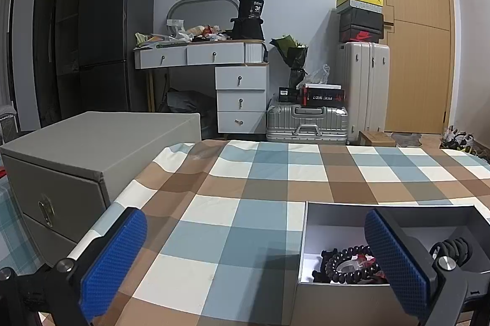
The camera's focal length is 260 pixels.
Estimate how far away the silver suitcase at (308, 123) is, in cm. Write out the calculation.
Actual size ~ 47.2 cm
Opposite edges: (267, 121), (348, 125)
Size in pixels = sqrt((348 - 267)**2 + (125 - 121)**2) = 81 px
Depth = focal length * actual size / size in pixels = 260 * 47.2 / 81 = 151.5 cm
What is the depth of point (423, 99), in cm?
196.8
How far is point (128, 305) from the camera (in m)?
0.162
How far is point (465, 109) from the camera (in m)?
1.765
